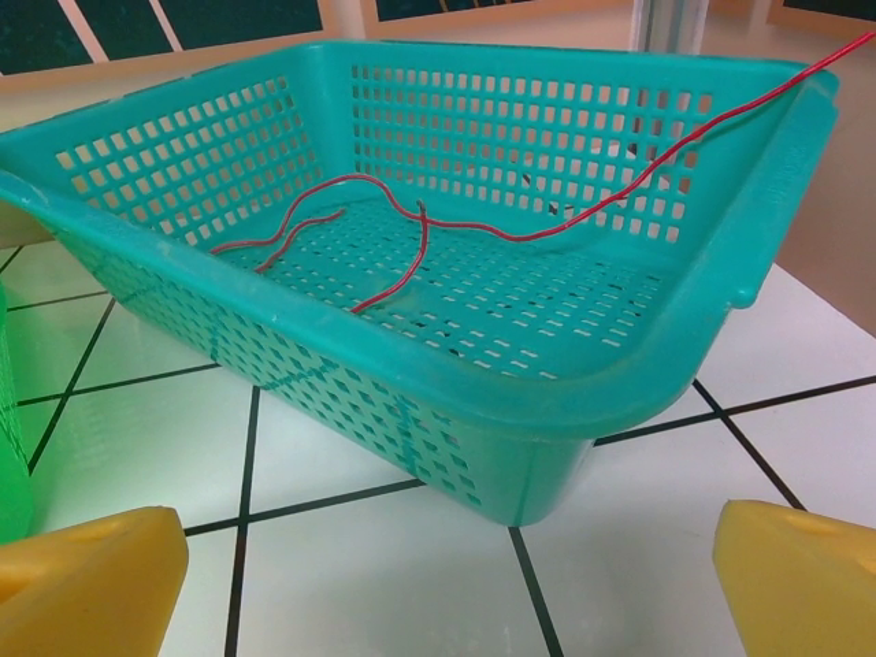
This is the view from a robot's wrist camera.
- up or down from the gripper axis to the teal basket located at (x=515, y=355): down
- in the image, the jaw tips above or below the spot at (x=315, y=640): above
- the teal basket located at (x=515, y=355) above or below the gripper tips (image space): above
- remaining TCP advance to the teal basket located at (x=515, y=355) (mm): 165
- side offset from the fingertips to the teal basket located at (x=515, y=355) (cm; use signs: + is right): 3.5
